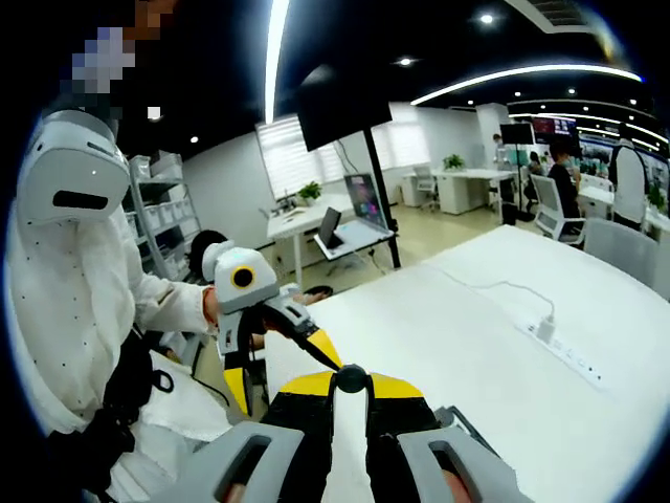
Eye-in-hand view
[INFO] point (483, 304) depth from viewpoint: 50 cm
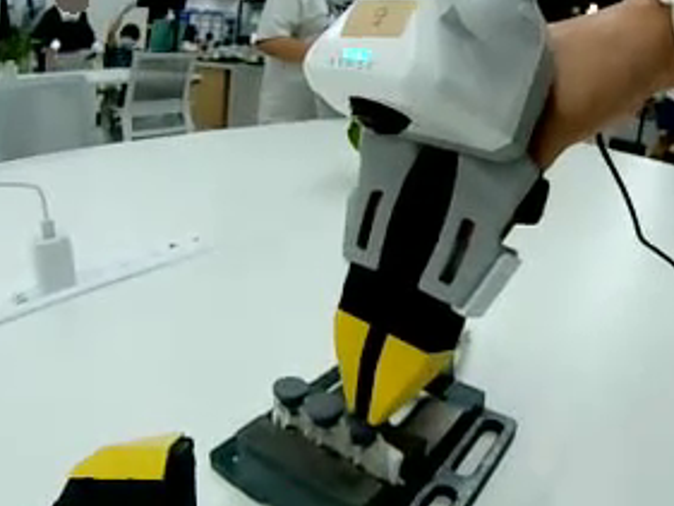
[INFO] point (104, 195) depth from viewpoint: 72 cm
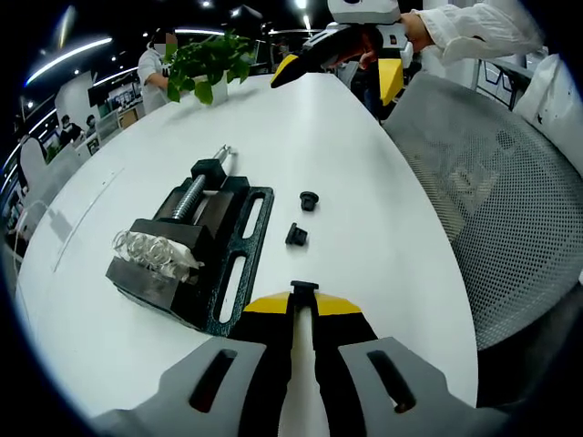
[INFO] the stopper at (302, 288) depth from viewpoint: 12 cm
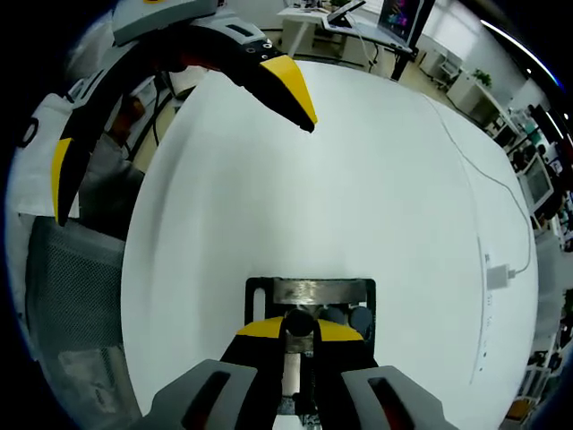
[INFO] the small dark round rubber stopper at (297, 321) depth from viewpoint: 11 cm
